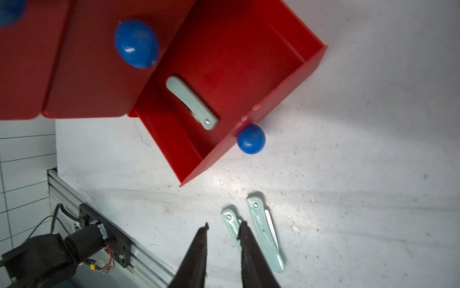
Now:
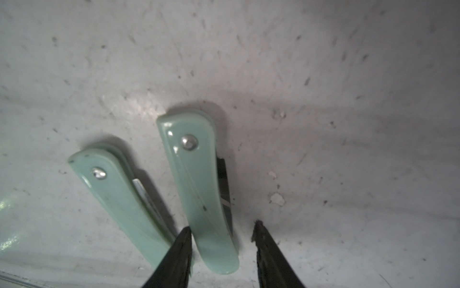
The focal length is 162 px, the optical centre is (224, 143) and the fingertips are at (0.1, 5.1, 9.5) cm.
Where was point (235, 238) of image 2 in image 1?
[282, 253]
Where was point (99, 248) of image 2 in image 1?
[222, 259]
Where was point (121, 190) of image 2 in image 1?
[235, 224]
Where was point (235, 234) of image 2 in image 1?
[283, 250]
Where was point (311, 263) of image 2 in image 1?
[332, 275]
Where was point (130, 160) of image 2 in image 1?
[237, 213]
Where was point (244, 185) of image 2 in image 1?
[279, 222]
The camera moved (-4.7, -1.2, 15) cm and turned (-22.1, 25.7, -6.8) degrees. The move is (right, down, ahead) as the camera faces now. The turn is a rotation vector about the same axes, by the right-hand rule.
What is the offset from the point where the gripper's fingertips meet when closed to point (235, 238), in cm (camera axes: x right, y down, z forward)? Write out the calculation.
Match in image 1: (282, 253)
Lens distortion: small, but non-square pixels can throw off triangulation
Depth by eye ≈ 9.8 cm
Right of the camera ≈ 0.7 cm
Down from the camera ≈ 5.4 cm
From the fingertips = (right, down, depth) - fingertips = (0.7, 5.4, 9.8) - (0.1, 5.1, 9.5) = (0.6, 0.3, 0.3) cm
Is that point where the fingertips would close? yes
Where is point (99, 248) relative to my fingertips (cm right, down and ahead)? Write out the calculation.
Match in image 1: (222, 259)
Lens distortion: small, but non-square pixels can throw off triangulation
Depth by eye ≈ 11.2 cm
Right of the camera ≈ -8.7 cm
Down from the camera ≈ 6.8 cm
From the fingertips = (right, down, depth) - fingertips = (-8.7, 6.8, 11.2) - (0.1, 5.1, 9.5) = (-8.8, 1.7, 1.7) cm
Is that point where the fingertips would close? no
